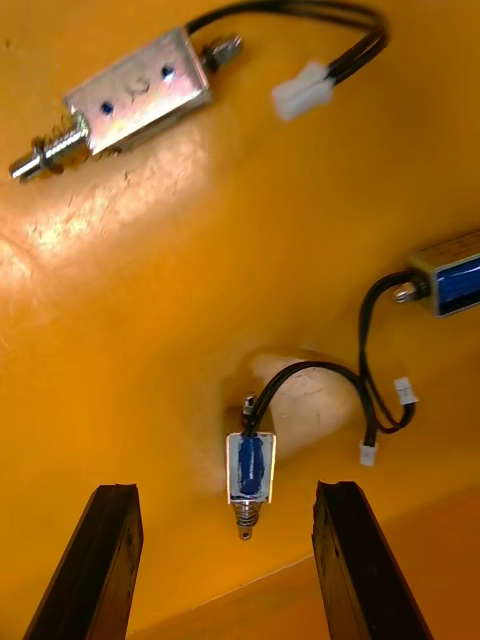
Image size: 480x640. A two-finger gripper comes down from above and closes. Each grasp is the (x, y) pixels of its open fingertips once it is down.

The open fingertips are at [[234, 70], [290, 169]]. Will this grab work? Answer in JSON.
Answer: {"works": true}

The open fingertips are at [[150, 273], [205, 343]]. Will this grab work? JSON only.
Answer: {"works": false, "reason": "misses"}

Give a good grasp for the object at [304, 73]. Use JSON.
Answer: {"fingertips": [[280, 27], [336, 151]]}

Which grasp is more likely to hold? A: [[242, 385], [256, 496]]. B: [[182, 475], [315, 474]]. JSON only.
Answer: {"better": "B", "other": "finger_hits_object"}

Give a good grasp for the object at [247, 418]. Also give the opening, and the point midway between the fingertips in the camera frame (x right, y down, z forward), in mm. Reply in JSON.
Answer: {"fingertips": [[193, 461], [302, 467]], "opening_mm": 38, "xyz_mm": [6, 54, 136]}

